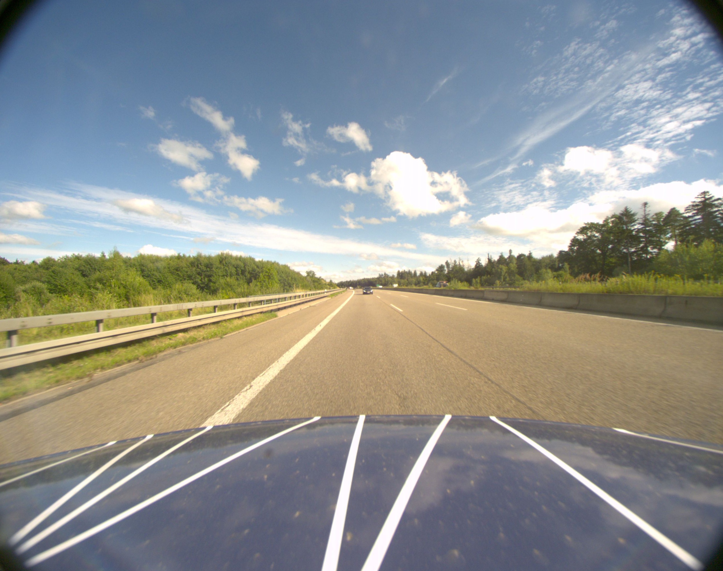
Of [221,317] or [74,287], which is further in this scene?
[74,287]

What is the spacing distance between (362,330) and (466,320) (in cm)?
482

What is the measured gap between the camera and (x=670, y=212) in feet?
214

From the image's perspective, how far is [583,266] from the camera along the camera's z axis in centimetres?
7808

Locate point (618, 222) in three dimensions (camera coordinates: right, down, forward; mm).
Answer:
(69516, -17848, 68950)

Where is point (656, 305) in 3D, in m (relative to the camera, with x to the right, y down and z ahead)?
(10.75, 0.64, 9.29)

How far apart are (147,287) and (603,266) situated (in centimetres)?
11077

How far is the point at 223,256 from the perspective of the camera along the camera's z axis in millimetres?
76529

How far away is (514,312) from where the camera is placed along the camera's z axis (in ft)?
42.2

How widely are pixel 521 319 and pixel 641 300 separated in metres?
4.25

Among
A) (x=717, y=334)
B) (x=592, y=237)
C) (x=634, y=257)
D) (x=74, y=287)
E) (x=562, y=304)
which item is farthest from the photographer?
(x=592, y=237)

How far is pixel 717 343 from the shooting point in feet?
19.8

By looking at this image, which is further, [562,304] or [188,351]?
[562,304]

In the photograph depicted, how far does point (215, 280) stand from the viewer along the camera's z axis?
232 feet

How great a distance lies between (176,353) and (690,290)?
54.2 feet

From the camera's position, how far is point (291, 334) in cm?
914

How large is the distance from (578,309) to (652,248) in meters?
83.7

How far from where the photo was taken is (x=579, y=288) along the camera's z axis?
13.4m

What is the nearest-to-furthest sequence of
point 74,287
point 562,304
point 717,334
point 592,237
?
point 717,334
point 562,304
point 74,287
point 592,237

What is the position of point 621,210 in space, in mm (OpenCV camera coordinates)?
(69361, -20711, 68087)

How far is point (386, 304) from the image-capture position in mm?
21220

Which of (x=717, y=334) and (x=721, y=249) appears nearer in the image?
(x=717, y=334)

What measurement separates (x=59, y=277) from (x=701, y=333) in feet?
289
